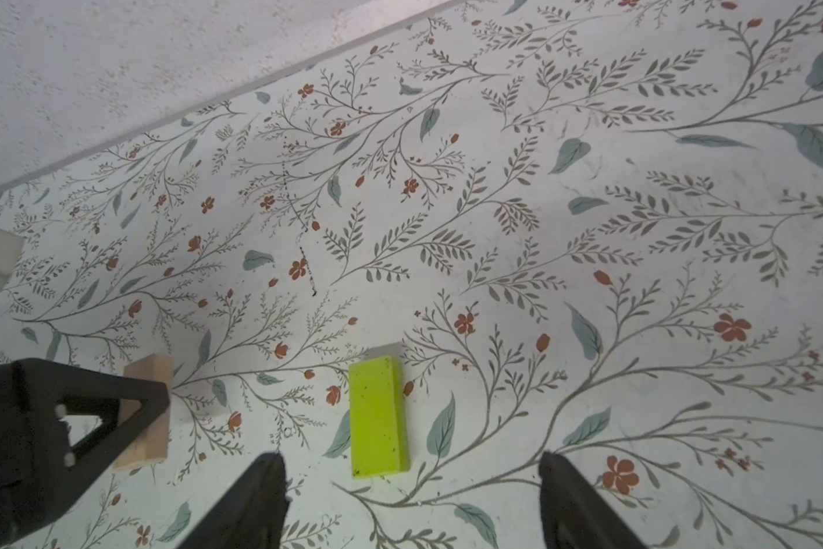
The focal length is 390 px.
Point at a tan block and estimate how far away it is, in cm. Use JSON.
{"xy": [146, 451], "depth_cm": 22.4}
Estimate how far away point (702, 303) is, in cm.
20.8
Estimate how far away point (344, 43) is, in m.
0.423
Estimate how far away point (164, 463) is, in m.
0.278
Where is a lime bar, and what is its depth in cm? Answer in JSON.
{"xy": [379, 442], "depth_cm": 22.0}
